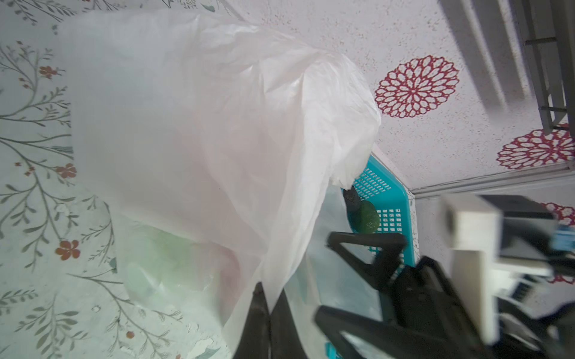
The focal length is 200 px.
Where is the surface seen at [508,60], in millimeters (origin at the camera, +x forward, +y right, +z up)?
(407, 480, 222)

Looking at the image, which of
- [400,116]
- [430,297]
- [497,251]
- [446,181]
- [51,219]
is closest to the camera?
[497,251]

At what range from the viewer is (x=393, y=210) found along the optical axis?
1.604 ft

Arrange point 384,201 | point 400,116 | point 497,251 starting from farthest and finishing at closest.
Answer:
point 400,116, point 384,201, point 497,251

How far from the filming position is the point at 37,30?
21.7 centimetres

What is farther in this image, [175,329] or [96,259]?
[175,329]

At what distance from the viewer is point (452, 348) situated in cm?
12.6

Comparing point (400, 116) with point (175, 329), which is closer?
point (175, 329)

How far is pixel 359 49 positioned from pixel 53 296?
1.985ft

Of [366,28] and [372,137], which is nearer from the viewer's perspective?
[372,137]

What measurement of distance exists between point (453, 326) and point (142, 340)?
11.15 inches

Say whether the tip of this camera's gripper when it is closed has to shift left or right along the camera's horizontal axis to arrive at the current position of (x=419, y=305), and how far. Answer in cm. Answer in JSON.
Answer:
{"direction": "right", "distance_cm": 12.6}

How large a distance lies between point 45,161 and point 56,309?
5.25 inches

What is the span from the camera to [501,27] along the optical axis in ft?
1.210

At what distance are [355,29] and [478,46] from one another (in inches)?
9.52

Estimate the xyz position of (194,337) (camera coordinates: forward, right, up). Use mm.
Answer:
(243, -94, -181)

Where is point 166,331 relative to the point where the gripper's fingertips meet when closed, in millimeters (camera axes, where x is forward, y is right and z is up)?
(134, -120, -114)

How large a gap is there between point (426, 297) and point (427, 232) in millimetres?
785

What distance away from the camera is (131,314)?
21.4 centimetres

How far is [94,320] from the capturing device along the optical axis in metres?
0.196

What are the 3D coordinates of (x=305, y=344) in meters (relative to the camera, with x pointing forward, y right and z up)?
(0.218, 0.036, -0.170)

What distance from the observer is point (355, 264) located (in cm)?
22.0

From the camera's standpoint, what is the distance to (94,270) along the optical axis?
204 mm

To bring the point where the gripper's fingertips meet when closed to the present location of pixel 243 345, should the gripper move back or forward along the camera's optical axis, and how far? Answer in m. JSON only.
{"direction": "back", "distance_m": 0.031}

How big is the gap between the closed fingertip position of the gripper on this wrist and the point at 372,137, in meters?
0.130

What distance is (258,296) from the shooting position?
0.265ft

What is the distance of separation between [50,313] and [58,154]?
14.2 cm
